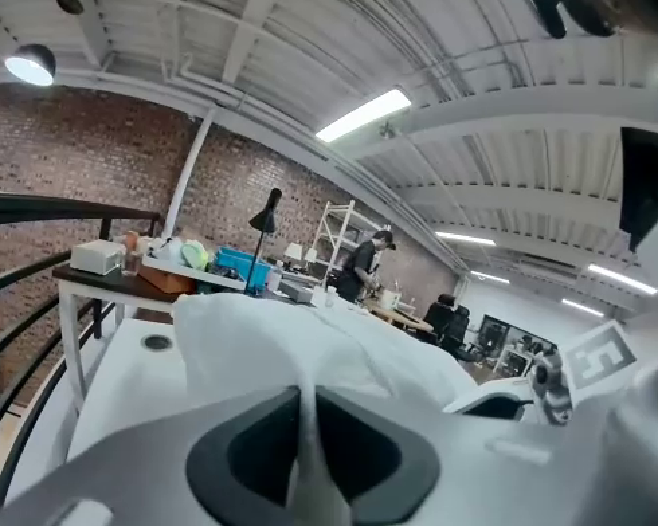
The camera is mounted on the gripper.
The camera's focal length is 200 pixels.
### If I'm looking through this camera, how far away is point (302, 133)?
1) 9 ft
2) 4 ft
1

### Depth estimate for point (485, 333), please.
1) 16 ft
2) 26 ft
1

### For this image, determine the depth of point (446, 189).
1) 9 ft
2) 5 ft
1

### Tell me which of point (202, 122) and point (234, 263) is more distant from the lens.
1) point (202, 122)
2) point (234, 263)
1

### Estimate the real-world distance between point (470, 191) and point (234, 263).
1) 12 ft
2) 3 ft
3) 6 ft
1

